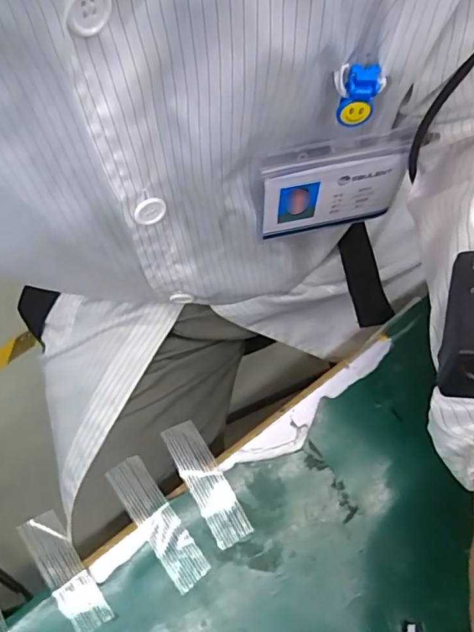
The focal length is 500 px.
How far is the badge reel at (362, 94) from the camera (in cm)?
25.8
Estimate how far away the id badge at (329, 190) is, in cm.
32.4
